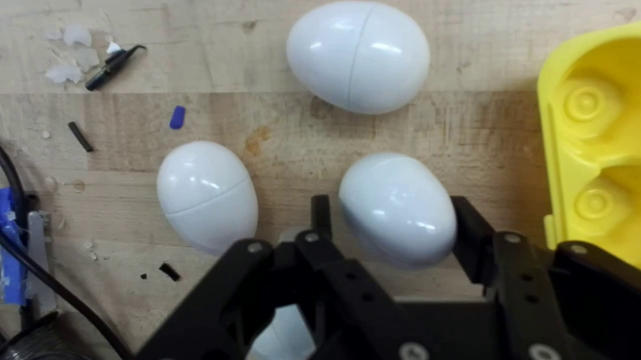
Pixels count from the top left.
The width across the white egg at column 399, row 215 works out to 4.2cm.
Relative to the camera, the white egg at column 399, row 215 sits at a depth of 14.4cm.
